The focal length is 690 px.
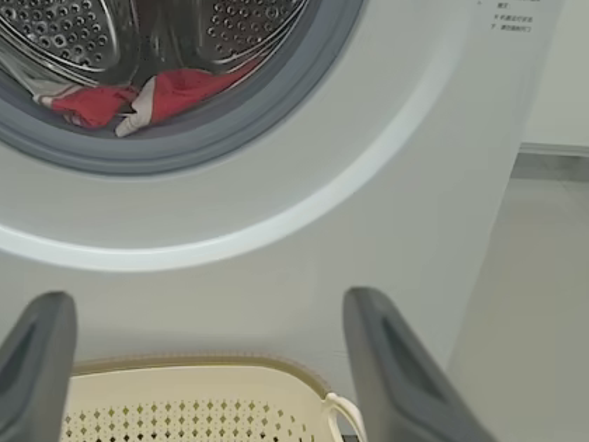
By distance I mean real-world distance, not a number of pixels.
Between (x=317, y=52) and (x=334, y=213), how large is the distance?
127 millimetres

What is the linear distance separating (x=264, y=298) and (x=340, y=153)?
14.5 cm

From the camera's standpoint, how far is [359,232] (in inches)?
21.89

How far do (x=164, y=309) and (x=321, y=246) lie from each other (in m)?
0.142

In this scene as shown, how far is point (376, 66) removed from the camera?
0.485 metres

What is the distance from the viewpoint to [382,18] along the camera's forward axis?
0.472 meters

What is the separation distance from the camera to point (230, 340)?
0.606 meters

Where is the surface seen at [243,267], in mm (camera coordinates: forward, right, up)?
(560, -42, -38)

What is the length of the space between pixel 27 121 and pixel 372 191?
26.2 centimetres

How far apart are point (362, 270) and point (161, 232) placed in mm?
166

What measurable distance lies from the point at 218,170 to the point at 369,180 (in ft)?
0.373

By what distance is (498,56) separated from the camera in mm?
494

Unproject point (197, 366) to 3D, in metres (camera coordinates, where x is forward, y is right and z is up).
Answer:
(0.585, -0.084, -0.126)

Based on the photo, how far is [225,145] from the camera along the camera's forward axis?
0.510 m

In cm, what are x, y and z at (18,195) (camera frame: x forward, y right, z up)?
(50.5, -21.1, 2.0)

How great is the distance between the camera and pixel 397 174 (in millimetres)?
531

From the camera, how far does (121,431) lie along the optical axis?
1.919ft

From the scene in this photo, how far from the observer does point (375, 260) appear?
573 mm
